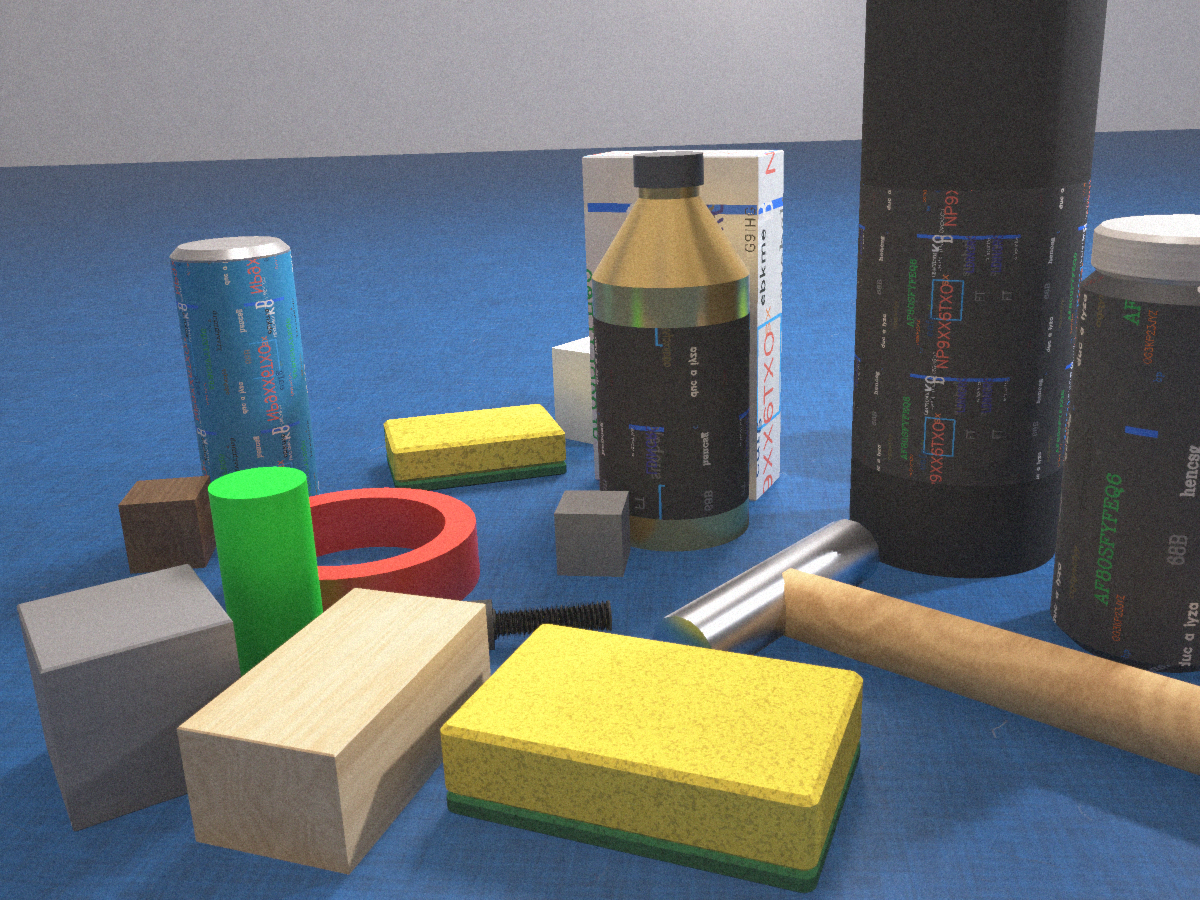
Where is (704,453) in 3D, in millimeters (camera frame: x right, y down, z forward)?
(45, 2, 491)

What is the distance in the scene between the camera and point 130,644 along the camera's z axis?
0.32 meters

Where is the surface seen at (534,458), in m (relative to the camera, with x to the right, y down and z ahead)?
(-0.034, 0.004, 0.599)

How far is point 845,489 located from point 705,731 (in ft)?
0.92

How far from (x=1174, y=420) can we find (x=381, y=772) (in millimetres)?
263

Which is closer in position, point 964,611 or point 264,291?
point 964,611

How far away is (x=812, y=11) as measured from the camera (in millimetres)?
3261

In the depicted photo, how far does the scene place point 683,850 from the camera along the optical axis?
0.987 feet

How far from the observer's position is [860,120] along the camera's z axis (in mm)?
3339

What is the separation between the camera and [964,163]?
1.371ft

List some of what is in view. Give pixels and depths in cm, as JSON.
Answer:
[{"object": "bottle", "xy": [673, 363], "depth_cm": 47.7}, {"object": "block", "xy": [333, 728], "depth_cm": 30.5}]

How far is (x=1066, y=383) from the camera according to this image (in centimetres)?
45.7

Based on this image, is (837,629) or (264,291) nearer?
(837,629)

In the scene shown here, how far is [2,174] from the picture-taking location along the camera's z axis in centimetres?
327.8

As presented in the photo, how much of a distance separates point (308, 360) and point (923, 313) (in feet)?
1.86

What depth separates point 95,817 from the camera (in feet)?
1.08

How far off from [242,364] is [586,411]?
20.7 cm

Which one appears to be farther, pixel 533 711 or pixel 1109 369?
pixel 1109 369
